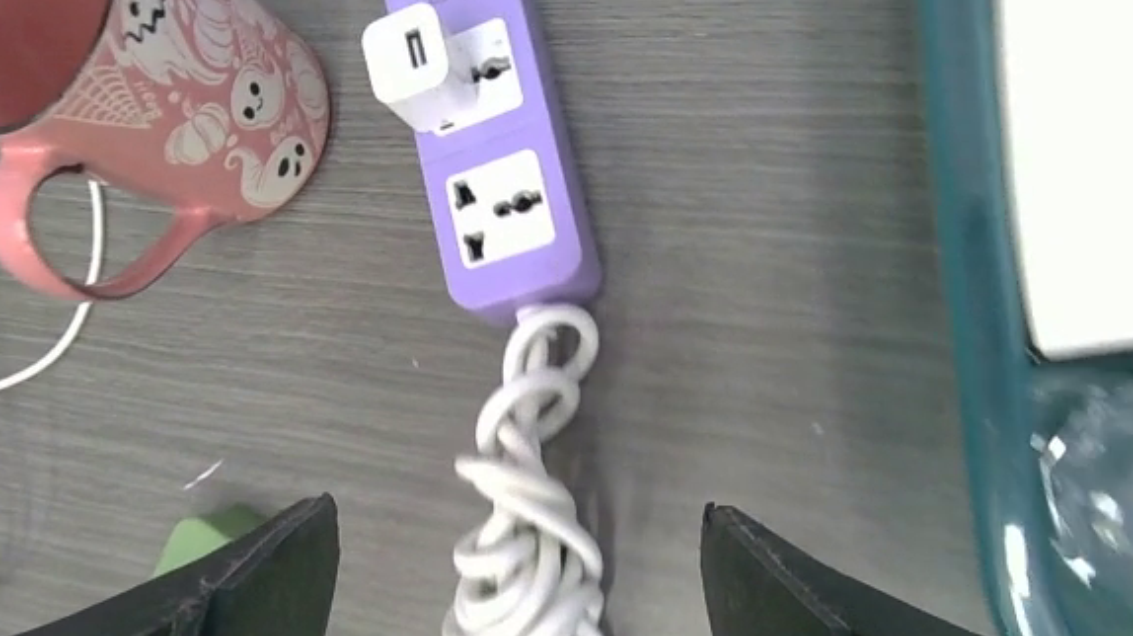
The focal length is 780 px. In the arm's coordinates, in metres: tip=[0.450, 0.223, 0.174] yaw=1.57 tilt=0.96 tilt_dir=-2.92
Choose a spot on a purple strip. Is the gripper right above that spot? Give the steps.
Purple strip: pixel (512, 210)
Spot straight below the gripper: (637, 494)
Offset right in the picture: about -0.035 m
Offset up in the picture: about 0.096 m
Picture right, in the arm's axes = (cos(yaw), sin(yaw)) = (cos(1.57), sin(1.57)) = (0.001, 1.000)
Picture up, in the arm's axes = (-sin(yaw), cos(yaw)) = (-1.000, 0.001)
Move = offset right * picture right + offset up * picture up = -0.035 * (0.001, 1.000) + 0.096 * (-1.000, 0.001) = (-0.096, -0.035) m
Goal = tip + move = (0.450, 0.223) + (-0.096, -0.035) = (0.354, 0.188) m
Length of the move = sqrt((-0.096)^2 + (-0.035)^2) = 0.102 m
Lined up (within 0.02 m)? 0.102 >= 0.02, so no
